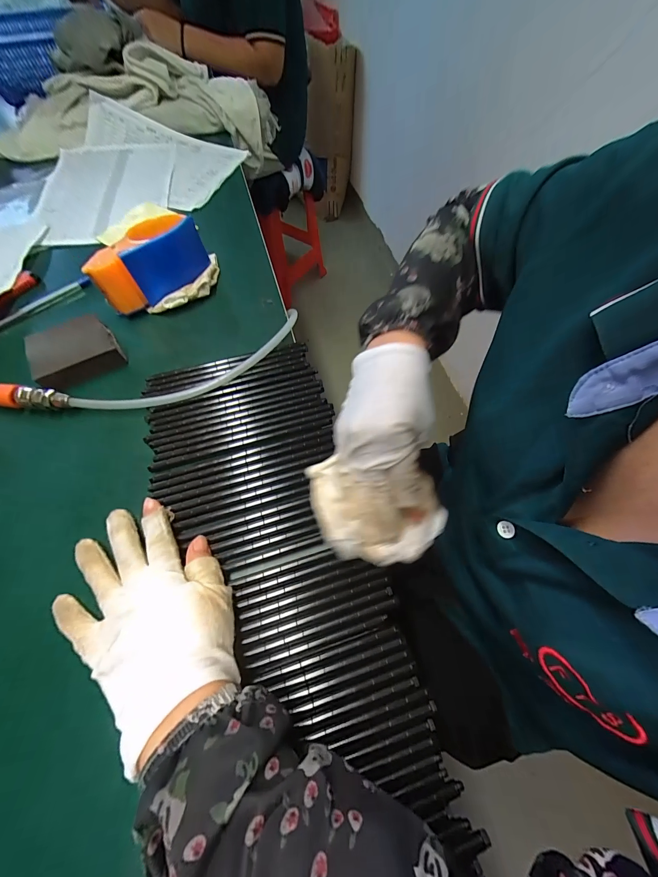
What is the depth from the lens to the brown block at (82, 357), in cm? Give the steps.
Opposite edges: (29, 369), (115, 337)
Real size parallel to the image plane: about 9.9 cm
Size in the image = sqrt((115 - 29)^2 + (369 - 337)^2) = 92 px
Focal length: about 320 px
Depth = focal length * real size / size in the image = 320 * 9.9 / 92 = 34.4 cm
